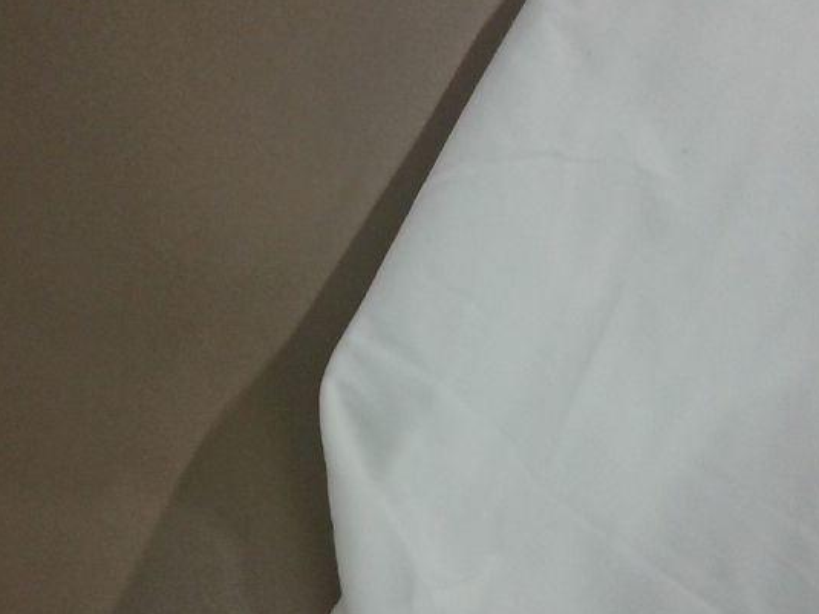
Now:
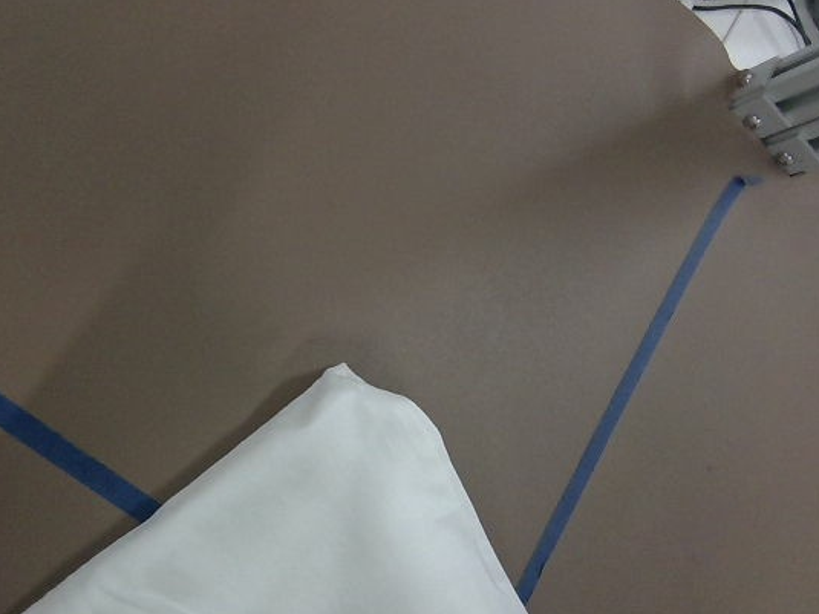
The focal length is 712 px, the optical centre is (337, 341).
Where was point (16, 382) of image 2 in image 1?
out of view
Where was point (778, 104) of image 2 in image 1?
out of view
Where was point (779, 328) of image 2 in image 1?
out of view
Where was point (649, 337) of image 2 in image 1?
out of view
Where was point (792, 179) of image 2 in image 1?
out of view
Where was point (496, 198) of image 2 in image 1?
out of view
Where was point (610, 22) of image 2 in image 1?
out of view
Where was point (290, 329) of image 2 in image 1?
out of view
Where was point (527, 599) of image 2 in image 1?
out of view
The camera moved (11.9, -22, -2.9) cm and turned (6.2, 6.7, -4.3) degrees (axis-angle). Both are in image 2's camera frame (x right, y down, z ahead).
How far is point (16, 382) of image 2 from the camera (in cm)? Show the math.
In image 1: out of view, so can't triangulate
Depth ≈ 27.0 cm
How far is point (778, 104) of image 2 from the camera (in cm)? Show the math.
In image 1: out of view, so can't triangulate
Depth ≈ 40.9 cm
